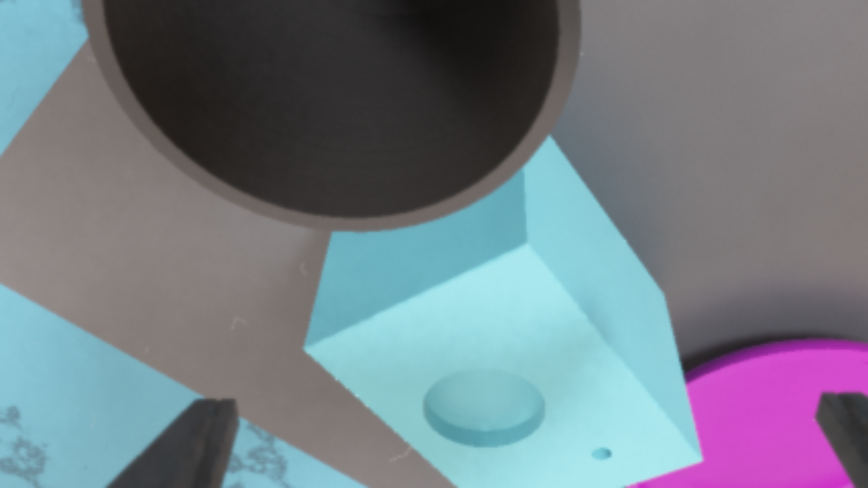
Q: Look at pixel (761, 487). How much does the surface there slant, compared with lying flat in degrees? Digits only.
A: 0
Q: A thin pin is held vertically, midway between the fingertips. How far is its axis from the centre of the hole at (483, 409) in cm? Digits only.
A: 8.5
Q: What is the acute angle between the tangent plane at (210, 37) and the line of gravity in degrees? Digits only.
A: 1
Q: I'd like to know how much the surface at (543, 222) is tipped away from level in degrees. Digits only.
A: 90
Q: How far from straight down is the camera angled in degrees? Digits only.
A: 41
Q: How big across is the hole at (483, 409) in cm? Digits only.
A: 3.6
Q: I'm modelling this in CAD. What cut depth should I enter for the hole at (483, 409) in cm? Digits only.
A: 0.6
